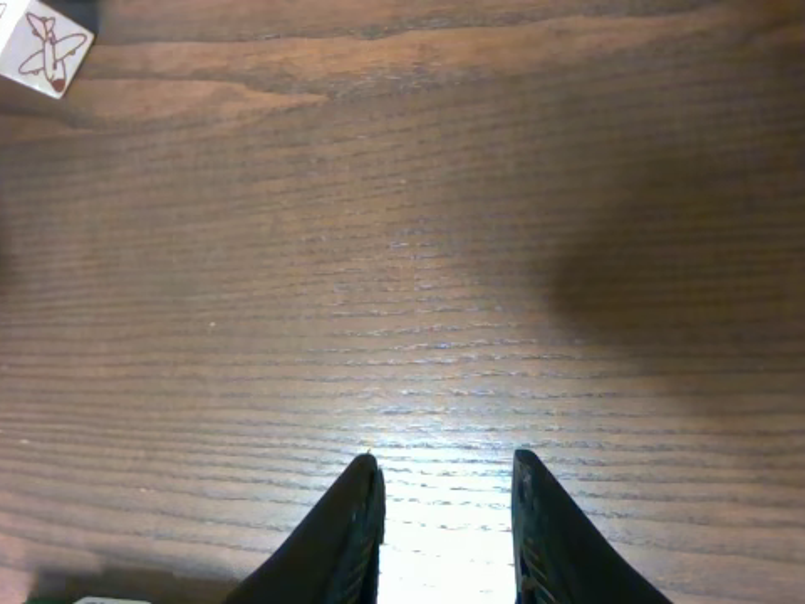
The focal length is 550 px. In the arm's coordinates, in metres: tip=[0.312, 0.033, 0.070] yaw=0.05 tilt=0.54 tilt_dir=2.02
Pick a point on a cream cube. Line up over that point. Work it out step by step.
Cream cube: at (14, 34)
Spot straight below the gripper: (495, 426)
Gap right in the picture ≈ -0.166 m
Gap up in the picture ≈ 0.132 m
Picture right, in the arm's axes = (cos(yaw), sin(yaw)) = (cos(0.05), sin(0.05)) = (0.999, 0.050)
Picture up, in the arm's axes = (-sin(yaw), cos(yaw)) = (-0.050, 0.999)
Move = gap right * picture right + gap up * picture up = -0.166 * (0.999, 0.050) + 0.132 * (-0.050, 0.999) = (-0.172, 0.124) m
Goal = tip + move = (0.312, 0.033) + (-0.172, 0.124) = (0.140, 0.157) m
Length of the move = sqrt((-0.172)^2 + 0.124^2) = 0.212 m
Lined up to begin with (within 0.02 m)? 0.212 >= 0.02, so no
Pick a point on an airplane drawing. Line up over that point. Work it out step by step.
Airplane drawing: at (44, 64)
Spot straight below the gripper: (495, 426)
Gap right in the picture ≈ -0.170 m
Gap up in the picture ≈ 0.130 m
Picture right, in the arm's axes = (cos(yaw), sin(yaw)) = (cos(0.05), sin(0.05)) = (0.999, 0.050)
Picture up, in the arm's axes = (-sin(yaw), cos(yaw)) = (-0.050, 0.999)
Move = gap right * picture right + gap up * picture up = -0.170 * (0.999, 0.050) + 0.130 * (-0.050, 0.999) = (-0.176, 0.121) m
Goal = tip + move = (0.312, 0.033) + (-0.176, 0.121) = (0.136, 0.154) m
Length of the move = sqrt((-0.176)^2 + 0.121^2) = 0.214 m
Lined up to begin with (within 0.02 m)? 0.214 >= 0.02, so no
